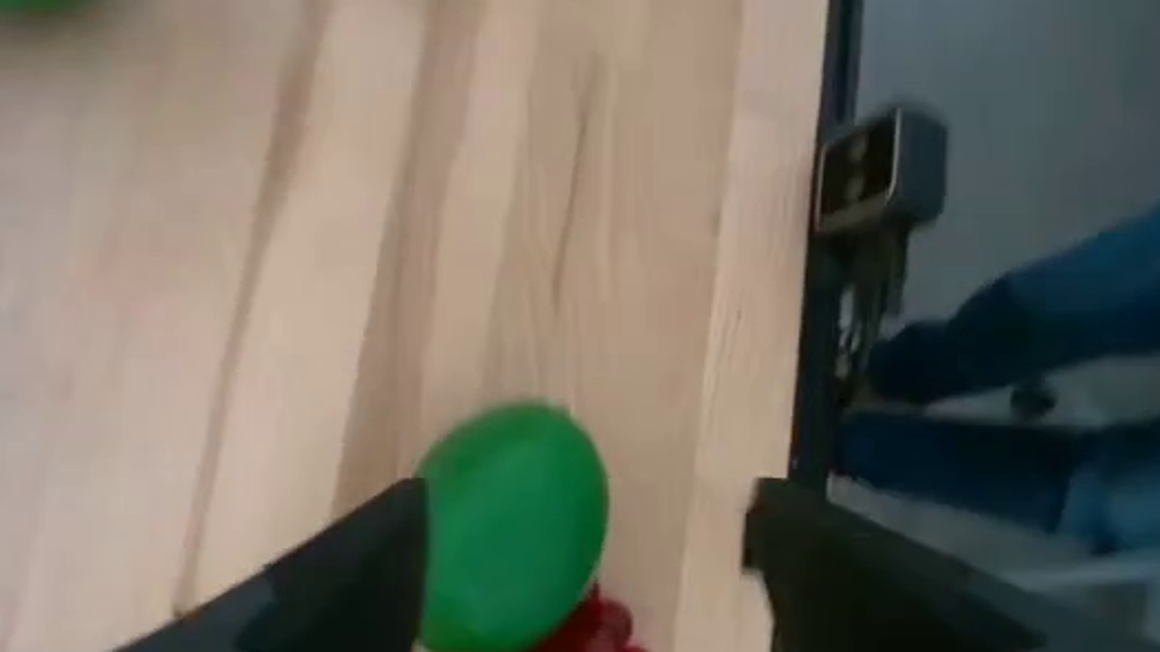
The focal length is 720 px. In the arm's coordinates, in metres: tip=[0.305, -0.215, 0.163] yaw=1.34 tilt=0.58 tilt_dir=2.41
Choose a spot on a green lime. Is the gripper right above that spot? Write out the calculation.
Green lime: at (513, 472)
Going straight down, the gripper lands at: (447, 504)
Error right in the image: about 0.020 m
Error up in the image: about 0.010 m
Image right, in the arm's axes = (cos(yaw), sin(yaw)) = (cos(1.34), sin(1.34)) = (0.229, 0.973)
Image up, in the arm's axes = (-sin(yaw), cos(yaw)) = (-0.973, 0.229)
Move = error right * image right + error up * image up = 0.020 * (0.229, 0.973) + 0.010 * (-0.973, 0.229) = (-0.005, 0.022) m
Goal = tip + move = (0.305, -0.215) + (-0.005, 0.022) = (0.300, -0.193) m
Length of the move = sqrt((-0.005)^2 + 0.022^2) = 0.023 m
Lined up (within 0.02 m)? 0.023 >= 0.02, so no
